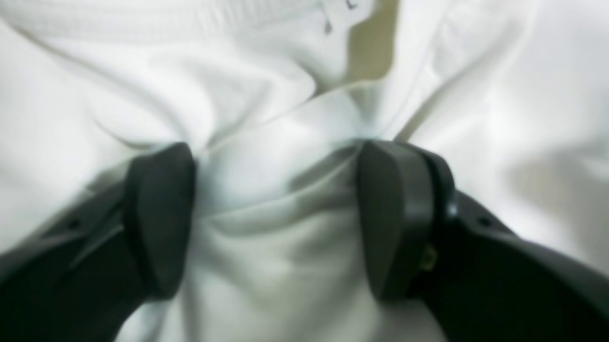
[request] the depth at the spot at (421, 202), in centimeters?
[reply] 7.9 centimeters
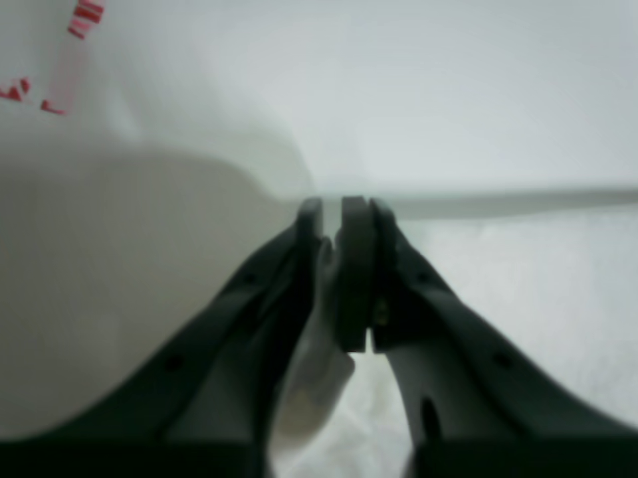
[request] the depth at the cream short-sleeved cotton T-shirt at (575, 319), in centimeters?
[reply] 14.4 centimeters
